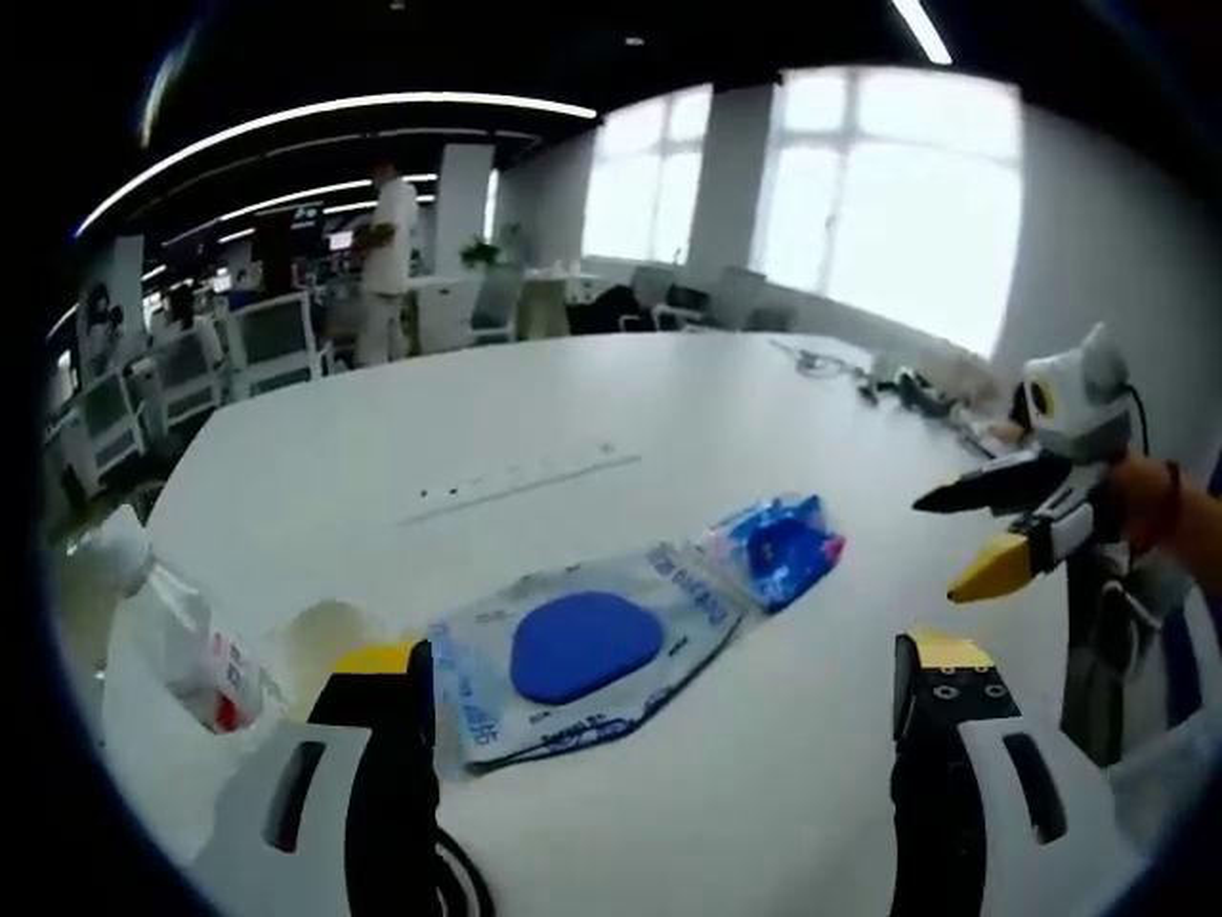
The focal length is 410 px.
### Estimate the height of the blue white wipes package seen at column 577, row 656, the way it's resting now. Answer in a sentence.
It stands 0.9 in high.

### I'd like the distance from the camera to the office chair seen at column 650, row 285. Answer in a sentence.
The office chair seen at column 650, row 285 sits about 106.1 in away.

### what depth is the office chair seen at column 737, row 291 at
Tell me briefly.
Looks like 76.8 in.

